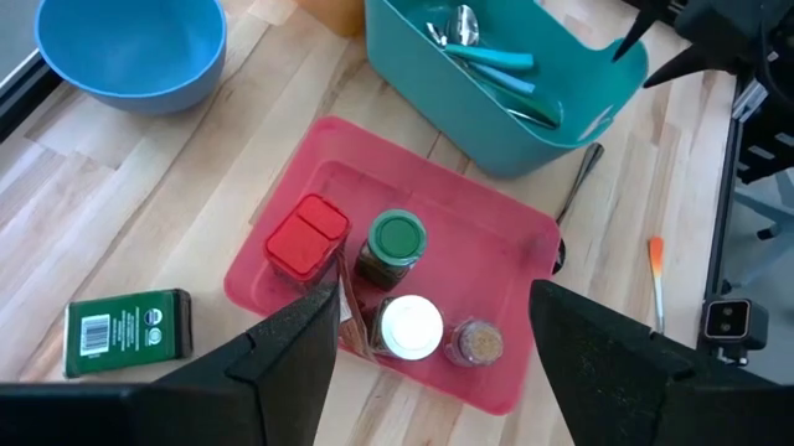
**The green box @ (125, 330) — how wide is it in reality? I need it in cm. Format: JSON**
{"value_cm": 5.5}

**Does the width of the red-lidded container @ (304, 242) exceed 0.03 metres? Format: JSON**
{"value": true}

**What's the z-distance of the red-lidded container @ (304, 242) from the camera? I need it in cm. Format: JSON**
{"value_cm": 31.0}

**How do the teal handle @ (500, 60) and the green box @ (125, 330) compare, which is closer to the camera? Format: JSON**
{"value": "green box"}

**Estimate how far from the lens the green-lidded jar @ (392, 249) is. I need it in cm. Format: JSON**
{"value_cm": 29.6}

